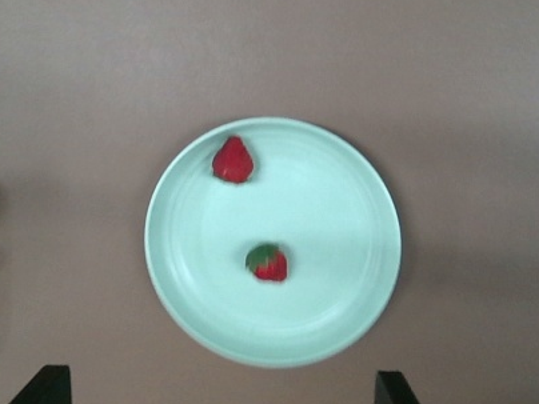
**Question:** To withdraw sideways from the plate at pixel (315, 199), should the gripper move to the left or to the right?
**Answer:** left

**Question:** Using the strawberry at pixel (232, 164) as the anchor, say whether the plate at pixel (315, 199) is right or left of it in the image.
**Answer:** right

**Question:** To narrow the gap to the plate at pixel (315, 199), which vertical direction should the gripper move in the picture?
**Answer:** up

